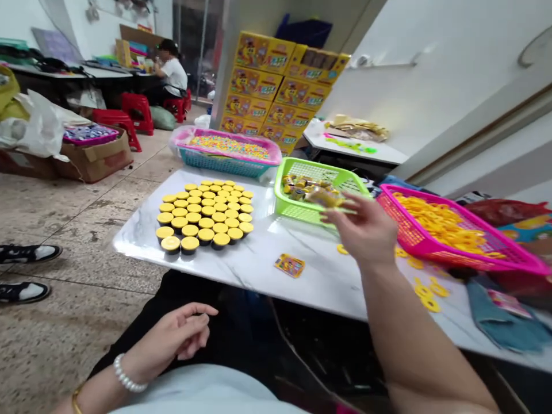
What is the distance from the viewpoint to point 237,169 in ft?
1.90

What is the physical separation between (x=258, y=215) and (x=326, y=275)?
22.3 centimetres

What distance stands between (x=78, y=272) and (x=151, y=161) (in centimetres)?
139.3

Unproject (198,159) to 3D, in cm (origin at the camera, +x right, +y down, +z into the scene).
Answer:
(-24.2, -20.3, 52.8)

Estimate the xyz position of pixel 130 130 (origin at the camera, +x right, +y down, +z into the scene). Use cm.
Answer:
(-140.4, -101.4, 145.5)

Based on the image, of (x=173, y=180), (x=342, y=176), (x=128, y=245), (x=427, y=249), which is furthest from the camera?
(x=342, y=176)

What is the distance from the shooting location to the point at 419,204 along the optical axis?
2.529 feet

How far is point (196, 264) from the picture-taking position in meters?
0.31

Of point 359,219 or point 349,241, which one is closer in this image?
point 349,241

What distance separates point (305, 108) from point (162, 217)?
684mm

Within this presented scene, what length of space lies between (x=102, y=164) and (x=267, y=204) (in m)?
1.43

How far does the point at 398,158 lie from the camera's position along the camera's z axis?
1.60m

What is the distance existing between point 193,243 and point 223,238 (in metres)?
0.06

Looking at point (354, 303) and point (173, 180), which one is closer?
point (354, 303)

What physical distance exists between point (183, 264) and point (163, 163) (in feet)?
5.51

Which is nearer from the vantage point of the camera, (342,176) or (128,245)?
(128,245)

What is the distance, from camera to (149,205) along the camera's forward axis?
0.36m

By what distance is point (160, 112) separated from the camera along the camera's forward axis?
211.4 centimetres

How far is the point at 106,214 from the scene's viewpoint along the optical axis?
37.50 inches

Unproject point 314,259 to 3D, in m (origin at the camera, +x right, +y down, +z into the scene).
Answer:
(0.076, 0.150, 0.425)

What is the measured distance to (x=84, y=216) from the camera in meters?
0.88

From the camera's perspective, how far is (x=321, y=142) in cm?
135.4

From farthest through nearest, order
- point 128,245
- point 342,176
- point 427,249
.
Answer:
point 342,176 > point 427,249 > point 128,245
